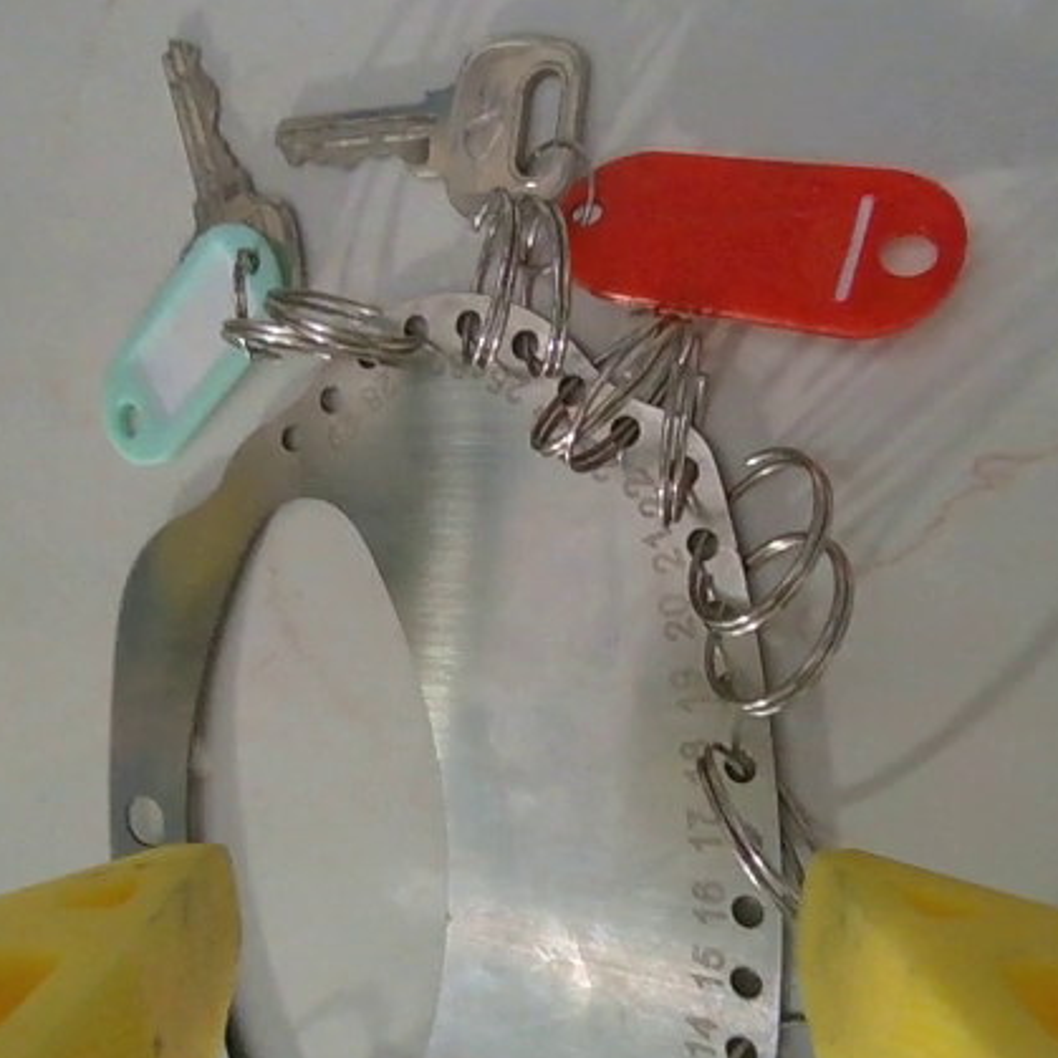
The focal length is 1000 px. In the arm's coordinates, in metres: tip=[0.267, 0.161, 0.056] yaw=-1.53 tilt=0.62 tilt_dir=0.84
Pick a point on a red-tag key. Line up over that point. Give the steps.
Red-tag key: at (776, 243)
Spot straight below the gripper: (672, 775)
Error right in the picture ≈ 0.015 m
Error up in the picture ≈ 0.067 m
Picture right, in the arm's axes = (cos(yaw), sin(yaw)) = (cos(-1.53), sin(-1.53)) = (0.041, -0.999)
Picture up, in the arm's axes = (-sin(yaw), cos(yaw)) = (0.999, 0.041)
Move = error right × picture right + error up × picture up = 0.015 × (0.041, -0.999) + 0.067 × (0.999, 0.041) = (0.068, -0.012) m
Goal = tip + move = (0.267, 0.161) + (0.068, -0.012) = (0.335, 0.149) m
Length of the move = √(0.068² + (-0.012)²) = 0.069 m
Lined up before the move (within 0.02 m)? 0.069 ≥ 0.02, so no
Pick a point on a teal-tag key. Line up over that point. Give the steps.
Teal-tag key: at (188, 339)
Spot straight below the gripper: (672, 775)
Error right in the picture ≈ -0.086 m
Error up in the picture ≈ 0.065 m
Picture right, in the arm's axes = (cos(yaw), sin(yaw)) = (cos(-1.53), sin(-1.53)) = (0.041, -0.999)
Picture up, in the arm's axes = (-sin(yaw), cos(yaw)) = (0.999, 0.041)
Move = error right × picture right + error up × picture up = -0.086 × (0.041, -0.999) + 0.065 × (0.999, 0.041) = (0.061, 0.089) m
Goal = tip + move = (0.267, 0.161) + (0.061, 0.089) = (0.328, 0.250) m
Length of the move = √(0.061² + 0.089²) = 0.108 m
Lined up before the move (within 0.02 m)? 0.108 ≥ 0.02, so no
